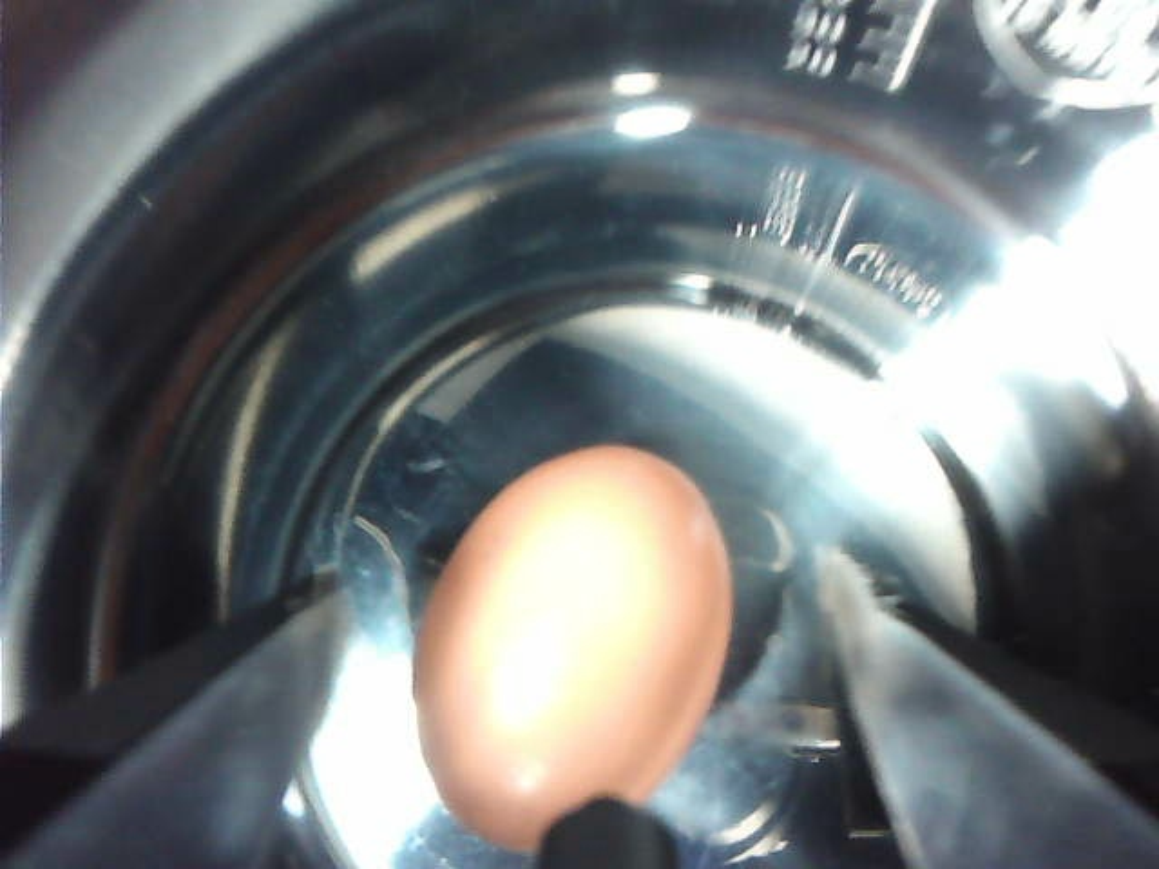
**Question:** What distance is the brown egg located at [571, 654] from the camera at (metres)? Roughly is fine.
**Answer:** 0.10 m.

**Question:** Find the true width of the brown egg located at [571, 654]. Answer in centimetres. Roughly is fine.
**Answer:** 4 cm.

